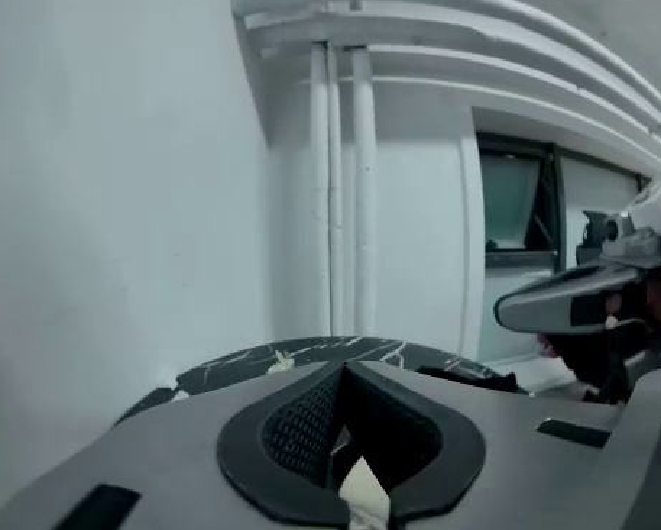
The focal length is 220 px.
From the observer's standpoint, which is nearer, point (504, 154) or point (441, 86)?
point (441, 86)

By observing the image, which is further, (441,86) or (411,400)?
(441,86)

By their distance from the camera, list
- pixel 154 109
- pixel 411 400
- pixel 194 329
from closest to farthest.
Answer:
pixel 411 400 → pixel 154 109 → pixel 194 329

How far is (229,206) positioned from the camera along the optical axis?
0.724 metres

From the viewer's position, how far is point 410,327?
107.1cm

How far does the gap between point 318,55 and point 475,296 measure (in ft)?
4.738

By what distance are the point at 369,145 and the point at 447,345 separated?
1.088m

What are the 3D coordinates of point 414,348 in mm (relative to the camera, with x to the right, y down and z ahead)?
(246, 248, 602)

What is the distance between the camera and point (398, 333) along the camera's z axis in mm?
1073

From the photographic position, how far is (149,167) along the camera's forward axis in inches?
14.82

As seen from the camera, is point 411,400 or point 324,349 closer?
point 411,400

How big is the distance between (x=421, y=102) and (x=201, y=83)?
1048 mm

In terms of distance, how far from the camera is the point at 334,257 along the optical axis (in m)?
0.881

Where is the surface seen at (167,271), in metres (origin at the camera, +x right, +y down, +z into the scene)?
(-0.384, 0.018, 0.450)

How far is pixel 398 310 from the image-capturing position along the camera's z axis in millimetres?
1061

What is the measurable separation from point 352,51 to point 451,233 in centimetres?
103.2

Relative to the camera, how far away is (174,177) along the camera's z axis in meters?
0.455

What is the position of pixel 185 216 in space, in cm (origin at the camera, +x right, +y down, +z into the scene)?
(-38.0, -12.4, 51.0)

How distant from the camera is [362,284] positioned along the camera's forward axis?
874 millimetres

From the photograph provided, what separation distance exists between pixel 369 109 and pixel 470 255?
2.854ft

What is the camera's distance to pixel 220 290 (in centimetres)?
67.2

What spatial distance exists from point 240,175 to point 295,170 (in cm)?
33.2

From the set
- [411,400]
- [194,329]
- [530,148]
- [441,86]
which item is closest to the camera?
[411,400]
